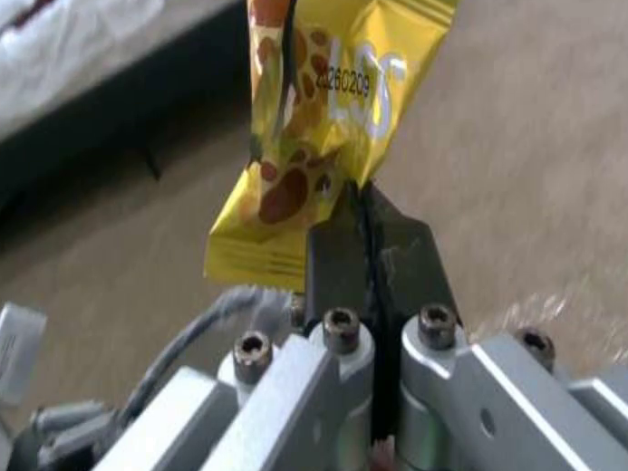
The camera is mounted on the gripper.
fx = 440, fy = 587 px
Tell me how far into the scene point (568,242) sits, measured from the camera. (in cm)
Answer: Approx. 74.0 cm.
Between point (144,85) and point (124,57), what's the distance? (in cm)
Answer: Approx. 9.1 cm.
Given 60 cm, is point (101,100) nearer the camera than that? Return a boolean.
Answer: False
